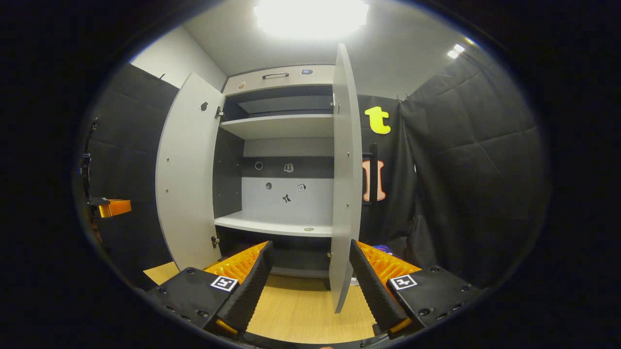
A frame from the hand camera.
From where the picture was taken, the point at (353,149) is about 227 mm away.
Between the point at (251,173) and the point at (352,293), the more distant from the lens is the point at (251,173).
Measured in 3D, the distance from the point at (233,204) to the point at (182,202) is 333 mm.
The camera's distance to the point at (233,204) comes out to 683 mm.
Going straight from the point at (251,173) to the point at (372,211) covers 821 mm.
